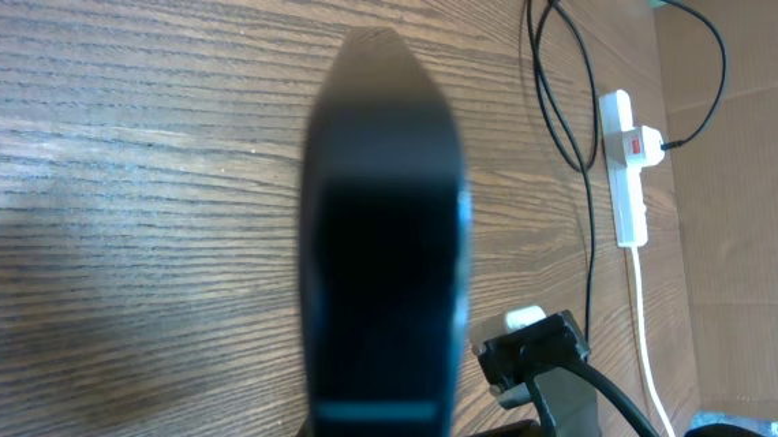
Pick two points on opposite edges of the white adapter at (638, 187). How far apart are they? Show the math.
Real size ≈ 20.0 cm
Edge pixels: (626, 93), (646, 241)
Apparent size = √((646 - 626)² + (241 - 93)²) = 149 px
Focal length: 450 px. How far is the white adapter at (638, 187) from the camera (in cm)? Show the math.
Distance from the camera = focal length × real size / apparent size = 450 × 20.0 / 149 = 60.4 cm
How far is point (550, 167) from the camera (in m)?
0.457
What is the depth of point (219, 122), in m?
0.203
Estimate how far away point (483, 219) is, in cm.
35.8
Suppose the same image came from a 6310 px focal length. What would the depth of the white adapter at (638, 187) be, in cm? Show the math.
Distance from the camera = focal length × real size / apparent size = 6310 × 20.0 / 149 = 847.0 cm
